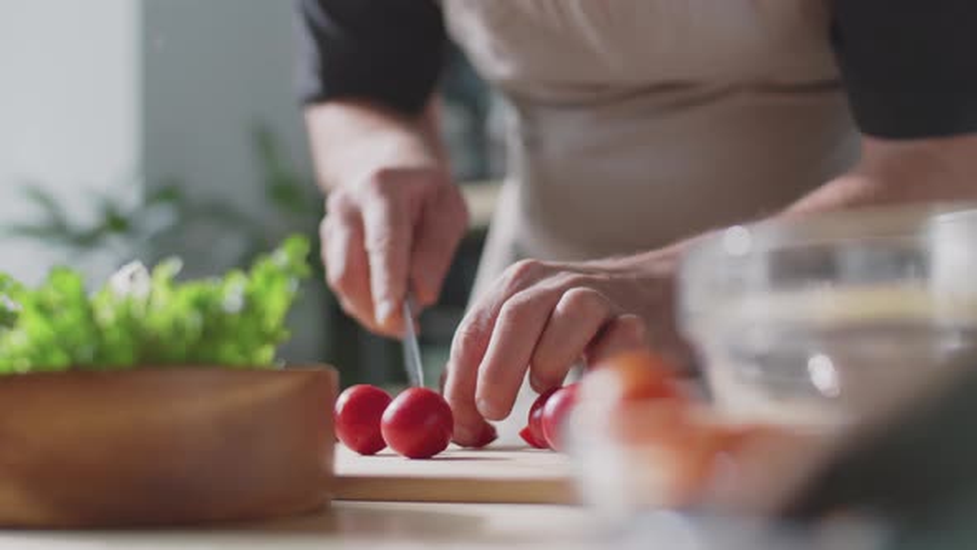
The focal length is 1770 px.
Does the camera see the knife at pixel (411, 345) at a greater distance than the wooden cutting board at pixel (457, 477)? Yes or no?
yes
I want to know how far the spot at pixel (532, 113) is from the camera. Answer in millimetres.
Its depth is about 1121 millimetres.
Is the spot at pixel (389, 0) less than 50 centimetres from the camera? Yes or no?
no
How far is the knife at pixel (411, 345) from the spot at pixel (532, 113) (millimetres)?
Somewhere around 251 millimetres.
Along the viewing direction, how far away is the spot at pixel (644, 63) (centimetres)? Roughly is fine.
Around 103 centimetres.
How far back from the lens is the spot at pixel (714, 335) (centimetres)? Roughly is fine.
Its depth is about 54 centimetres.
